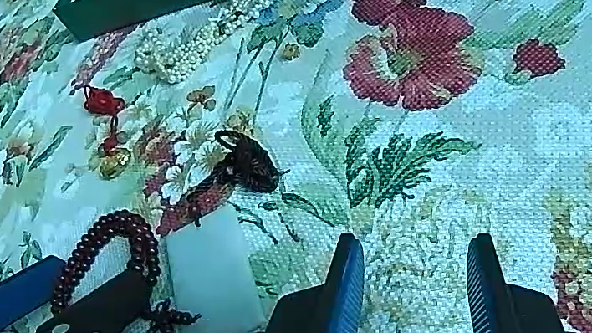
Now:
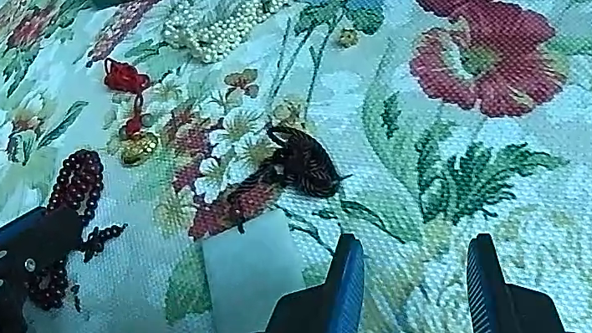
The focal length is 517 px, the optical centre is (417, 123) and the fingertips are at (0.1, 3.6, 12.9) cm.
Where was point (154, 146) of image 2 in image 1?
[127, 160]
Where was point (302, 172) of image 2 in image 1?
[247, 171]
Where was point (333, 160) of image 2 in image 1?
[275, 158]
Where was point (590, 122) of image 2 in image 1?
[502, 108]
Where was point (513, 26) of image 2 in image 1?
[436, 28]
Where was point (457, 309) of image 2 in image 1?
[379, 283]
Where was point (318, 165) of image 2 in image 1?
[259, 163]
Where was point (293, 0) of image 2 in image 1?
[245, 21]
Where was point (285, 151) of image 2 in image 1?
[234, 154]
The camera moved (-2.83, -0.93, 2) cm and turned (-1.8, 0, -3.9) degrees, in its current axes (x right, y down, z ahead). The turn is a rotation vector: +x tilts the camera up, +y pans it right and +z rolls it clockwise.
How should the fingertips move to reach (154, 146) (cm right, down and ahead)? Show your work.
Same point in image 1: (127, 160)
Lens distortion: too large to triangulate
Depth: about 21.4 cm
Right of the camera: about -12.0 cm
Down from the camera: about 1.1 cm
From the fingertips = (right, down, depth) - fingertips = (-12.0, 1.1, 21.4) - (0.1, 3.6, 12.9) = (-12.1, -2.5, 8.5) cm
Would the fingertips close on that exact spot? no
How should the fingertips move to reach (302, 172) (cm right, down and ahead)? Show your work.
Same point in image 1: (247, 171)
Lens distortion: too large to triangulate
Depth: about 17.8 cm
Right of the camera = (x - centre x) * depth / focal length = (302 - 417) * 17.8 / 517 = -4.0 cm
Down from the camera = (y - centre y) * depth / focal length = (172 - 123) * 17.8 / 517 = 1.7 cm
From the fingertips = (right, down, depth) - fingertips = (-4.0, 1.7, 17.8) - (0.1, 3.6, 12.9) = (-4.1, -1.9, 4.9) cm
Would the fingertips close on that exact spot? no
